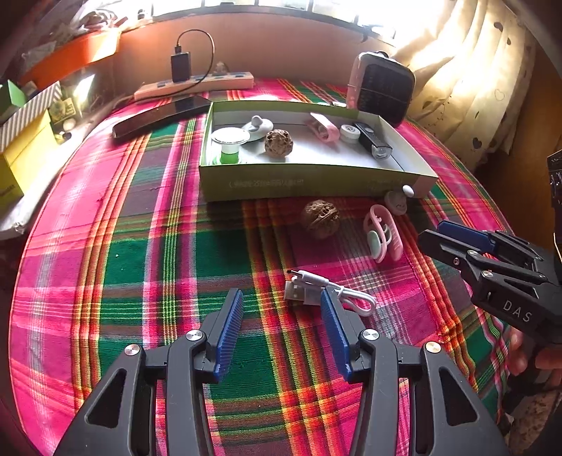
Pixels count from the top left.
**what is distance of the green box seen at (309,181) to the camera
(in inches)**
6.6 inches

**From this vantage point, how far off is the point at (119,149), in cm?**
20.5 centimetres

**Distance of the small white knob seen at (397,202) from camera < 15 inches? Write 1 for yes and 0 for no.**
1

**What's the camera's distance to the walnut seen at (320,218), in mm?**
144 millimetres

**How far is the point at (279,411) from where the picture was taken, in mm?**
91 millimetres

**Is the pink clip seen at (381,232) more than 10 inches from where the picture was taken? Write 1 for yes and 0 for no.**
0

